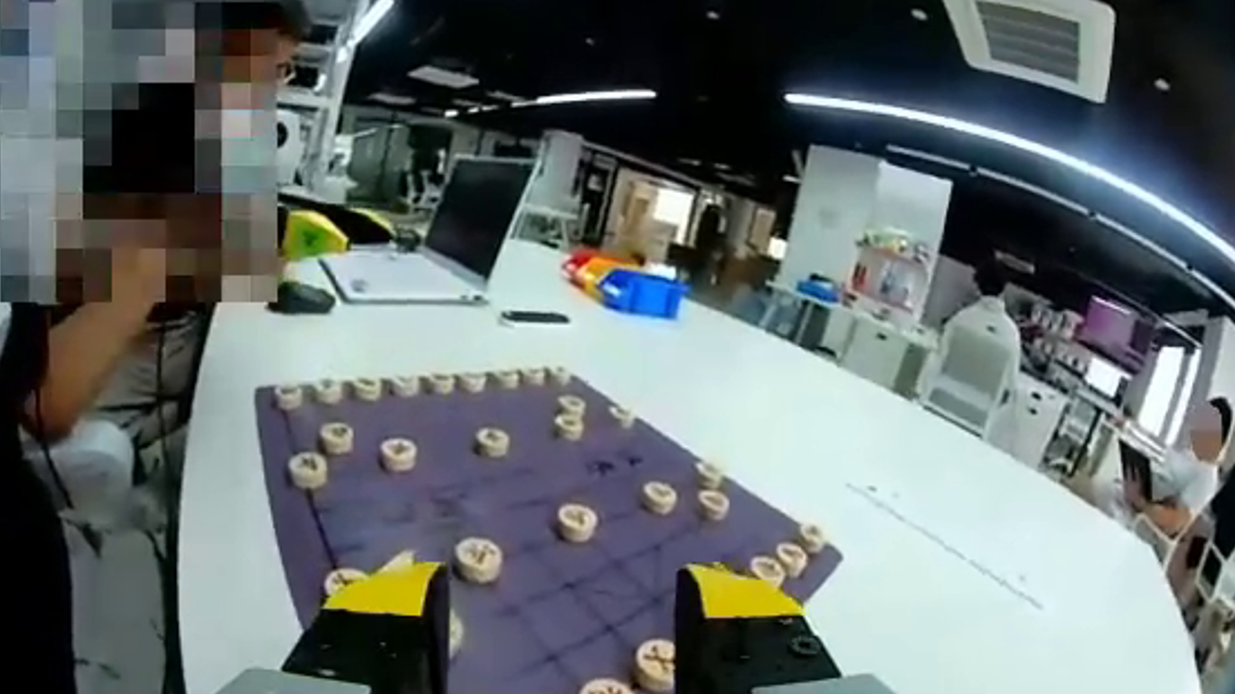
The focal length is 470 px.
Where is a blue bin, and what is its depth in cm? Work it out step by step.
Location: (632, 292)
Opposite edges: (600, 283), (678, 303)
Apparent size = √((678 − 600)² + (303 − 283)²) = 81 px
Real size ≈ 17.9 cm
Distance from the camera = focal length × real size / apparent size = 470 × 17.9 / 81 = 103.9 cm
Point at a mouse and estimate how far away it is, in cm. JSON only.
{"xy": [294, 296], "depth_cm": 57.8}
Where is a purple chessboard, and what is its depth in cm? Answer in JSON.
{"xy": [562, 621], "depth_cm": 22.7}
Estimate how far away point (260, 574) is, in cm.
19.8
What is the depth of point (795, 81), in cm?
321.5
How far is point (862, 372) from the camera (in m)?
2.71
